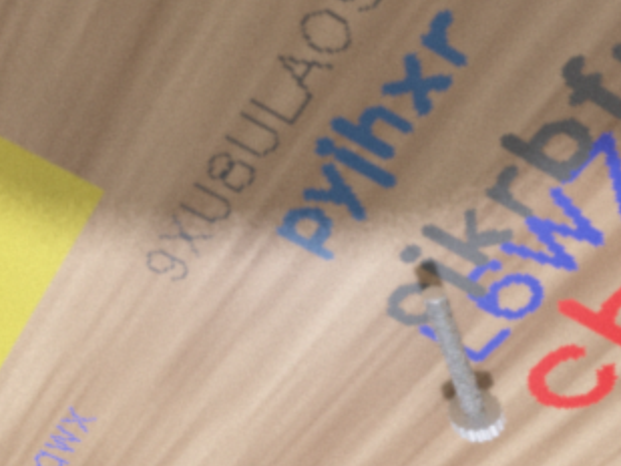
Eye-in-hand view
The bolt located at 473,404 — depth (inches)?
3.7
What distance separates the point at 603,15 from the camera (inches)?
2.8
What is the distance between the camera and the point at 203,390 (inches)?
3.8
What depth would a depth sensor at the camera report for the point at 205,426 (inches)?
3.9
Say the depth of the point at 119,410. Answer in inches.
3.8
